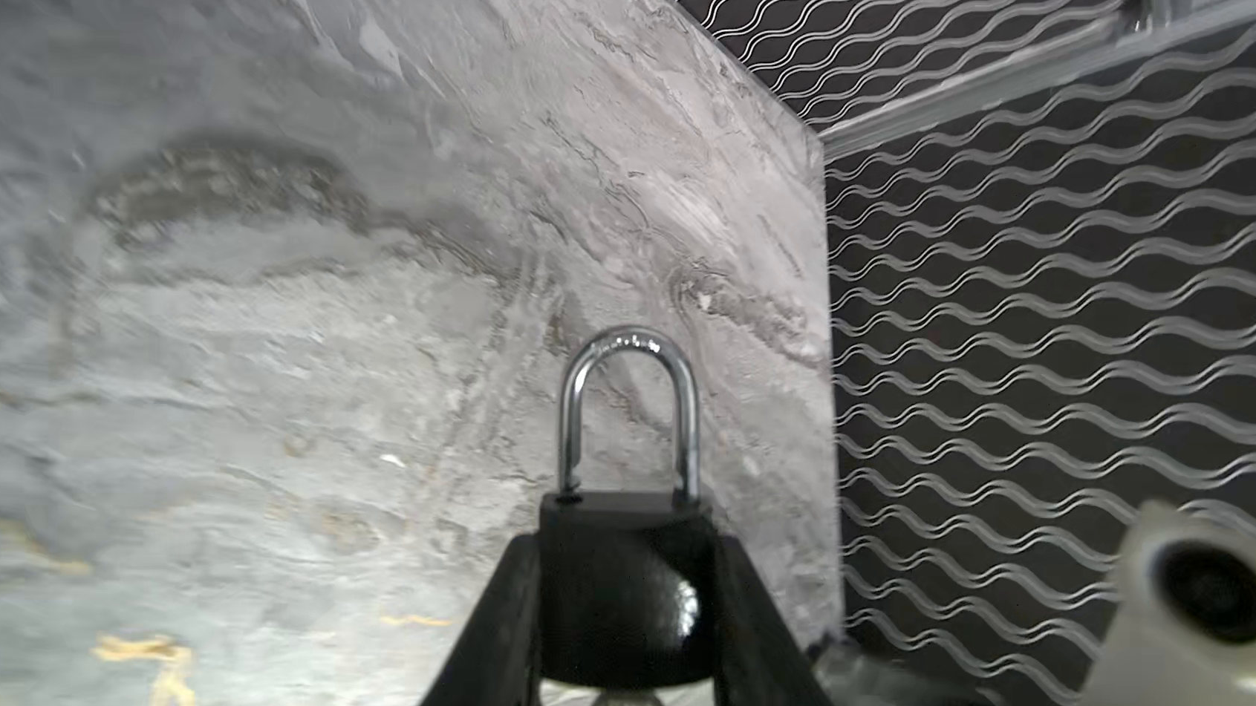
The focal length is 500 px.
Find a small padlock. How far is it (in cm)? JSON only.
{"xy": [625, 545], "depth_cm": 8.5}
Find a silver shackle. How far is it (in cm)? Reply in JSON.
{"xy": [689, 496], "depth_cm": 9.3}
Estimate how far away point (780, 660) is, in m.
0.07
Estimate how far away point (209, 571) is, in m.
0.24
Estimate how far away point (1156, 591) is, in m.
0.13
